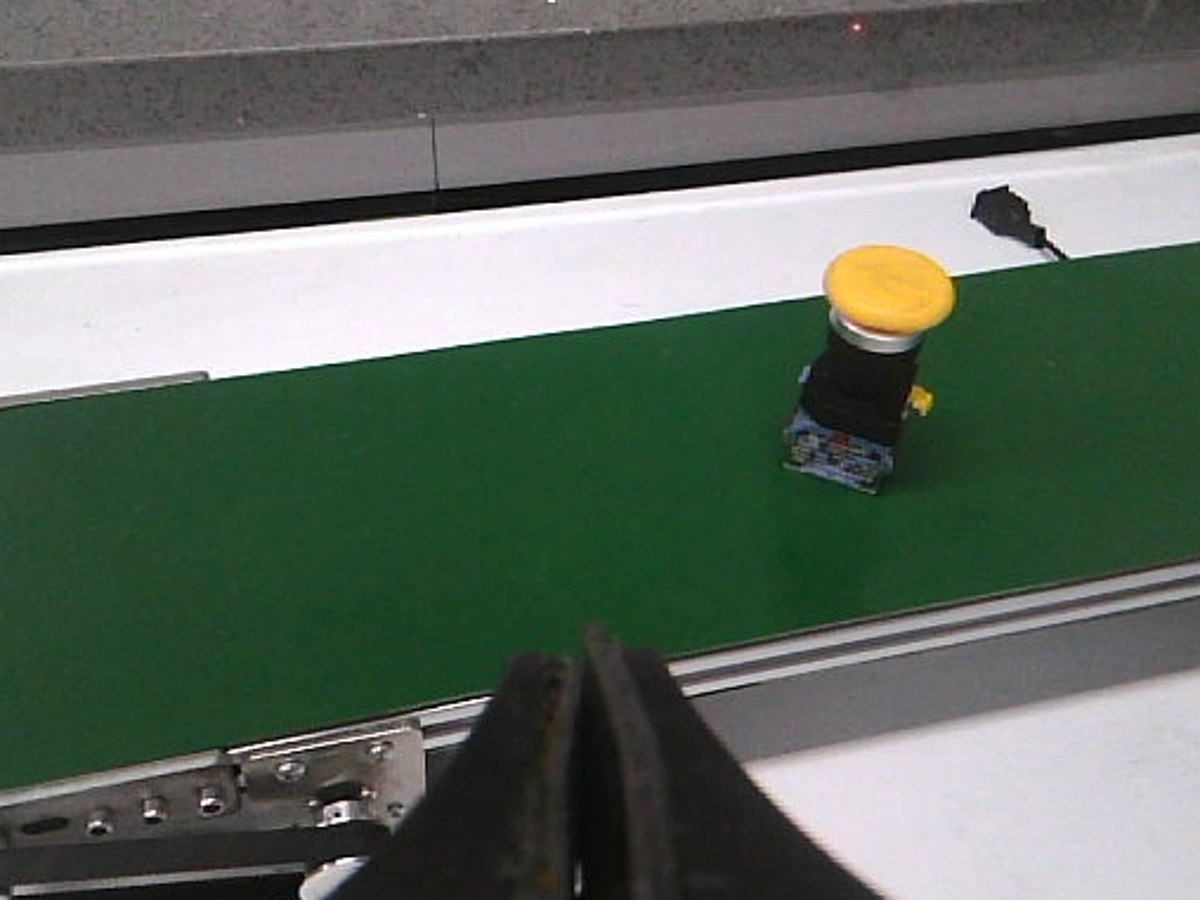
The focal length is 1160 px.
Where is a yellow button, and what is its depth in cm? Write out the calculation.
Location: (882, 289)
Opposite edges: (825, 290), (953, 290)
Apparent size = 953 - 825 = 128 px
Actual size ~ 3.5 cm
Distance from the camera = focal length * actual size / apparent size = 1160 * 3.5 / 128 = 31.7 cm
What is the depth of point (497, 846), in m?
0.079
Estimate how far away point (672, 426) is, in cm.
40.1
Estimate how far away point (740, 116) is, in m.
0.603
